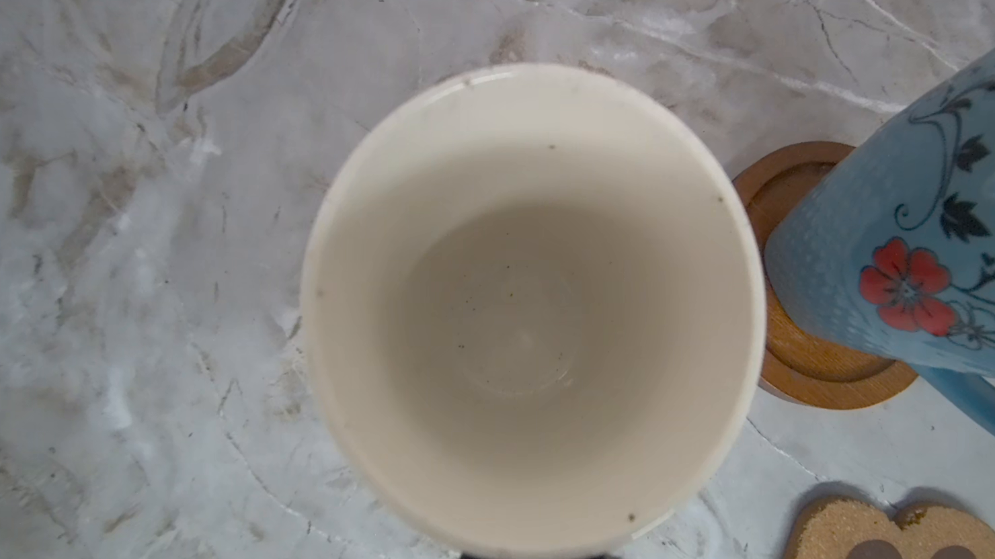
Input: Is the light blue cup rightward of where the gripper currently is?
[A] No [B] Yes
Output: [B] Yes
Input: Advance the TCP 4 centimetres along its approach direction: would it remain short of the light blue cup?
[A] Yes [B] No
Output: [B] No
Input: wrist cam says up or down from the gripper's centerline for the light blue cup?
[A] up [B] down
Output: [A] up
